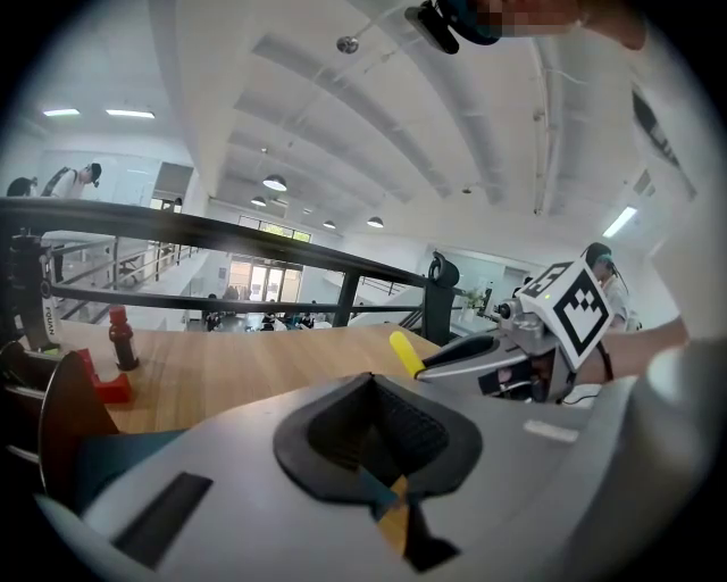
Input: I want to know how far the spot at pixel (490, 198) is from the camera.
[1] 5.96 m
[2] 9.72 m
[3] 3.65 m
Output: 3
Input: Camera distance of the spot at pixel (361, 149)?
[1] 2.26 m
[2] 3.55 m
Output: 2
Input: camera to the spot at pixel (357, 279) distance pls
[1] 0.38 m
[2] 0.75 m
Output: 2
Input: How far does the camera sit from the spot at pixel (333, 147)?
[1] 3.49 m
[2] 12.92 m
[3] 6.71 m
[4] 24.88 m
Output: 1
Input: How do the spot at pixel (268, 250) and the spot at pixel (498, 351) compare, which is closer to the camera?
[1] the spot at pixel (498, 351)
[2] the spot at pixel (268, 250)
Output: 1
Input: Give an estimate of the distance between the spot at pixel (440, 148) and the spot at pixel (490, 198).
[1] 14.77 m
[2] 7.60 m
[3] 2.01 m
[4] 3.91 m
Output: 3
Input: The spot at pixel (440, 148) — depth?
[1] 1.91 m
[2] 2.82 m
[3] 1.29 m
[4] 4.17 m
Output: 2
